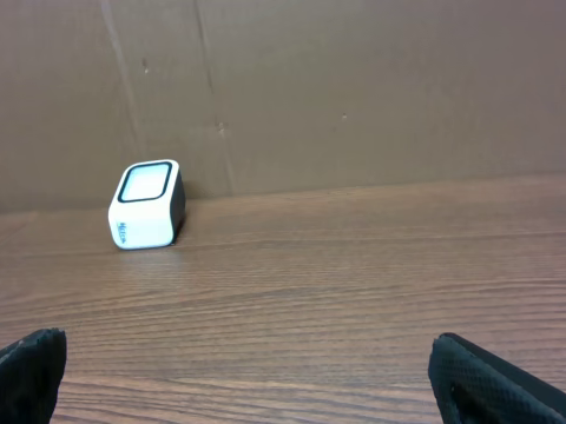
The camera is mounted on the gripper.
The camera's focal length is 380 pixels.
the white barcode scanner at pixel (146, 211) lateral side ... left
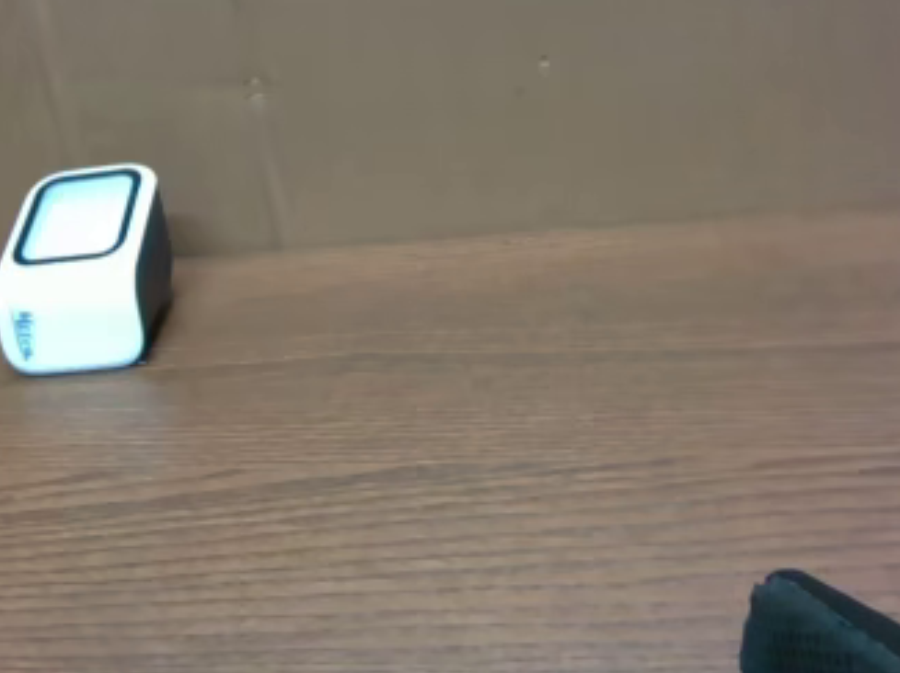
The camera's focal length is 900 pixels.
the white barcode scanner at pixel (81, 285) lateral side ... left
